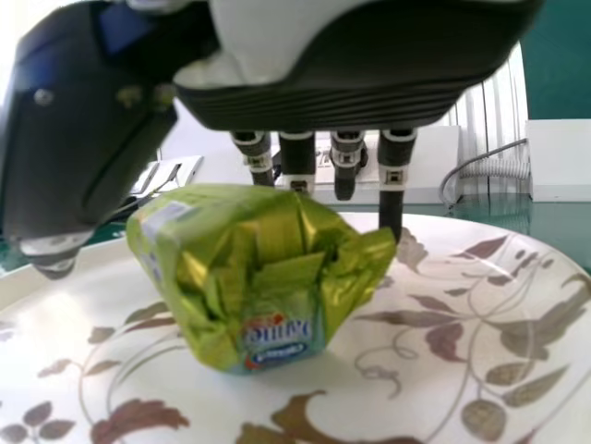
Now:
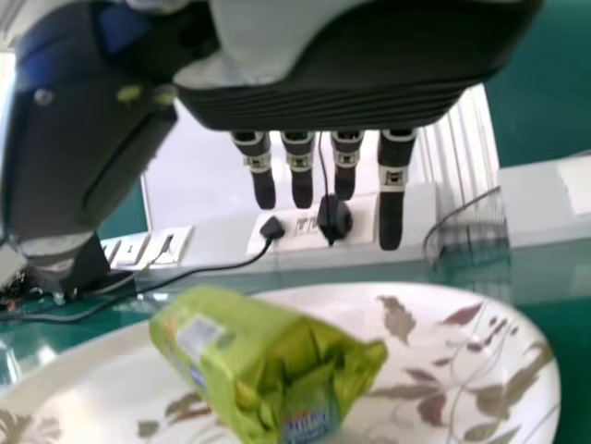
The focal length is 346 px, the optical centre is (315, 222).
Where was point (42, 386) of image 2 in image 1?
[11, 293]
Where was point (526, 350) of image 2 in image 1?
[565, 282]
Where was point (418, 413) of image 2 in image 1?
[426, 344]
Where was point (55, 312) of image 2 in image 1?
hidden
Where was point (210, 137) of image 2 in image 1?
hidden
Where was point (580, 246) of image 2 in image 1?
out of view
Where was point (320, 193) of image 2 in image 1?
hidden
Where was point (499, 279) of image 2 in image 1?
[520, 227]
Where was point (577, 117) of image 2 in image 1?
out of view
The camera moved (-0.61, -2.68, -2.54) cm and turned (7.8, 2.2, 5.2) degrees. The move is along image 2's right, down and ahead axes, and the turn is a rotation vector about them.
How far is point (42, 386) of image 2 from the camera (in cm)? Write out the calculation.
Same point in image 1: (11, 293)
Lens distortion: too large to triangulate
Estimated depth ≈ 17.0 cm
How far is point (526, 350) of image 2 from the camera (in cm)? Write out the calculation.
Same point in image 1: (565, 282)
Lens distortion: too large to triangulate
Estimated depth ≈ 12.2 cm
